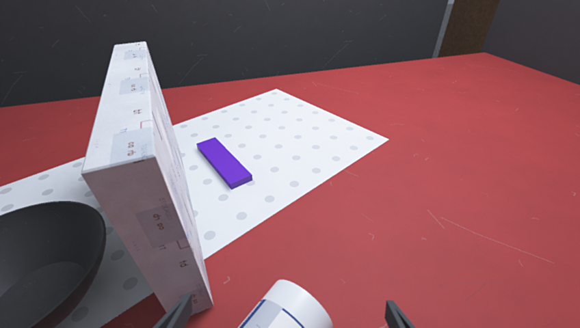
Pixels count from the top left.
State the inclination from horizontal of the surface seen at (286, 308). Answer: 2°
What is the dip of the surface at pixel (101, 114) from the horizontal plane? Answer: 1°
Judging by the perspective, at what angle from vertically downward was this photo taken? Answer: 53°
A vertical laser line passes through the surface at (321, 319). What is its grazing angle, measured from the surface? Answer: 42°
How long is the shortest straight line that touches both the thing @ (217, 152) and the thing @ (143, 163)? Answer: 20 millimetres
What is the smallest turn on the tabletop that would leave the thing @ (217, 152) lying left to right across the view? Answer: 54°
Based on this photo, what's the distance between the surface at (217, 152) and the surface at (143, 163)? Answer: 217 millimetres
